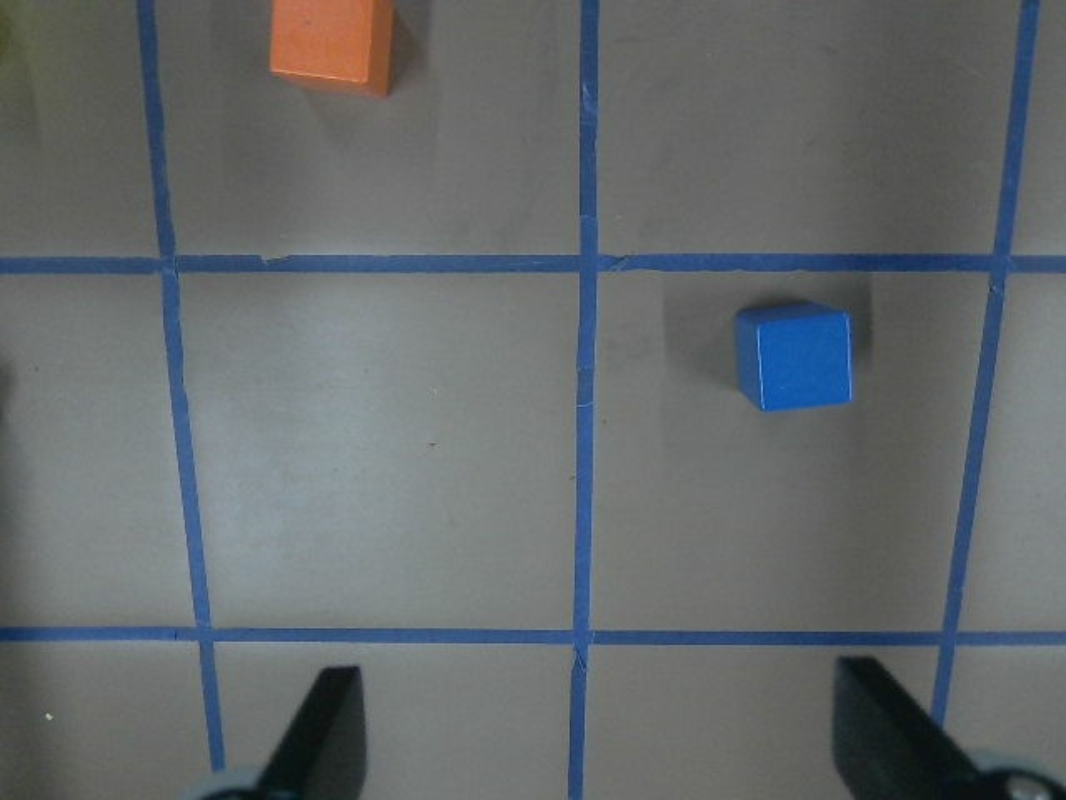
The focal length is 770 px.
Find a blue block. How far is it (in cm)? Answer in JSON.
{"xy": [793, 349], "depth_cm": 41.2}
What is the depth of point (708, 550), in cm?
49.0
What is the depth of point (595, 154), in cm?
43.8
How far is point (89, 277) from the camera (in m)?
0.457
